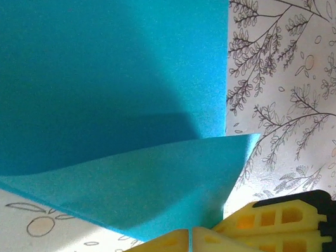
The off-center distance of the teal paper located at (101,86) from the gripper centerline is 1.2 inches left.
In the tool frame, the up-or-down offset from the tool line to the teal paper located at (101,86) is 2.2 inches up.
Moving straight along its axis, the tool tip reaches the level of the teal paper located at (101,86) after 0.6 inches.
